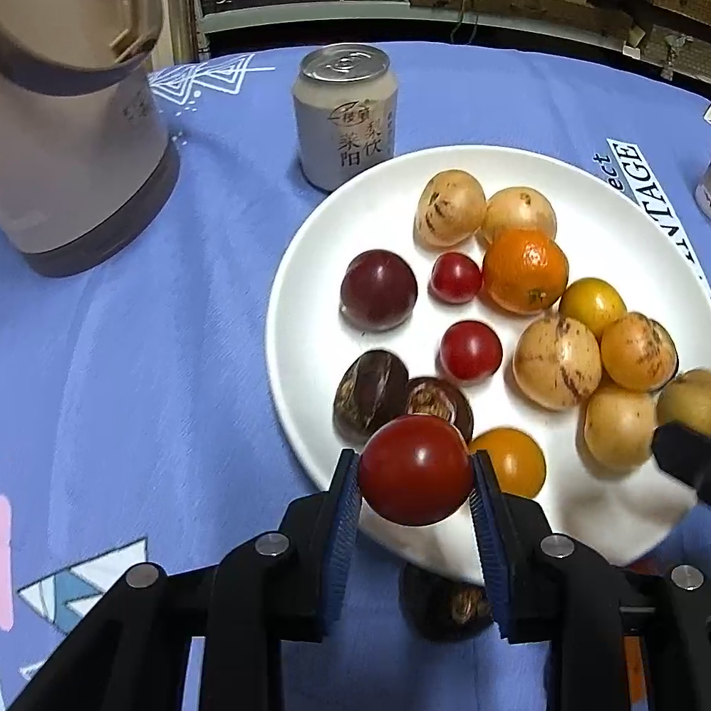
Planning a pinch grasp on the round red cherry tomato: how wide is it (mm)? Answer in a sentence.
Measured across, the round red cherry tomato comes to 29 millimetres.

From the camera, how far is the round red cherry tomato (mm)? Answer in a sentence.
The camera is separated from the round red cherry tomato by 104 millimetres.

Tell me how far it is between the round red cherry tomato seen at (415, 469) and the silver drink can seen at (344, 116). Give it in mm. Answer in a sentence.
The vector from the round red cherry tomato to the silver drink can has a length of 208 millimetres.

How much distance separates the camera from the blue patterned tablecloth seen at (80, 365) (mm)? Tell me briefly.
The depth of the blue patterned tablecloth is 216 millimetres.

Measure the straight-line distance from the blue patterned tablecloth to the wide white ceramic plate seen at (628, 209). Give it in mm. Answer in a sentence.
The blue patterned tablecloth and the wide white ceramic plate are 372 millimetres apart.

For this photo, is the silver drink can or the wide white ceramic plate closer to the camera? Answer in a sentence.
Comparing the silver drink can and the wide white ceramic plate, the smaller distance from the camera belongs to the silver drink can.

